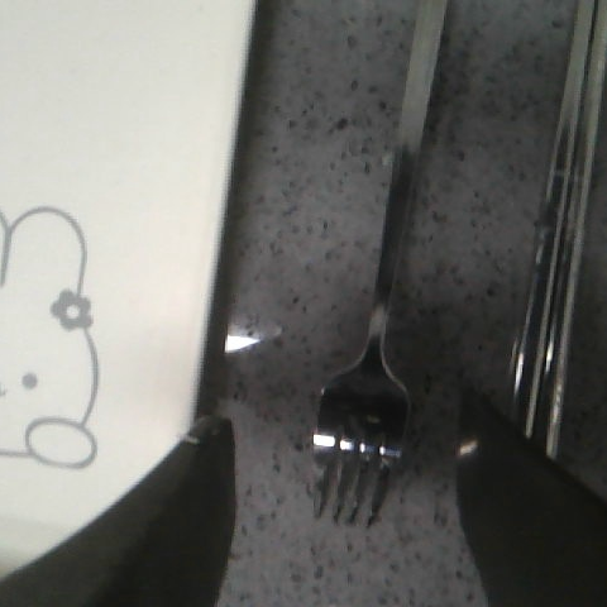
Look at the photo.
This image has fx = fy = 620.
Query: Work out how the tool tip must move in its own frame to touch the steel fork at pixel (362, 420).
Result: 4 mm to the right, 26 mm down and 54 mm forward
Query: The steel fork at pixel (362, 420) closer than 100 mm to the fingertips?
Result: yes
